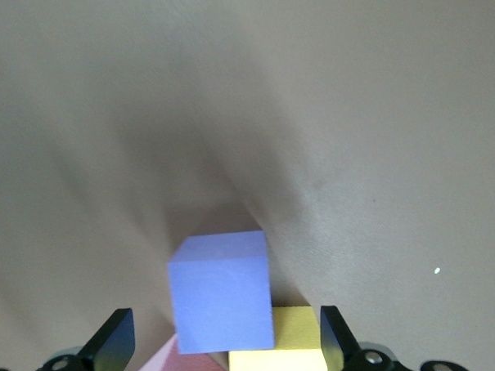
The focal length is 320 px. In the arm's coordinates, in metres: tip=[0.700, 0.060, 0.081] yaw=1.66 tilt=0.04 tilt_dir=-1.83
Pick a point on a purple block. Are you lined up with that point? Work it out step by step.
Purple block: at (222, 303)
Going straight down, the gripper lands at: (230, 296)
Gap right in the image ≈ -0.005 m
Gap up in the image ≈ -0.005 m
Image right, in the arm's axes = (cos(yaw), sin(yaw)) = (cos(1.66), sin(1.66)) = (-0.089, 0.996)
Image up, in the arm's axes = (-sin(yaw), cos(yaw)) = (-0.996, -0.089)
Move = gap right × image right + gap up × image up = -0.005 × (-0.089, 0.996) + (-0.005) × (-0.996, -0.089) = (0.005, -0.005) m
Goal = tip + move = (0.700, 0.060) + (0.005, -0.005) = (0.705, 0.055) m
Length of the move = √(0.005² + (-0.005)²) = 0.007 m
Lined up (within 0.02 m)? 0.007 < 0.02, so yes
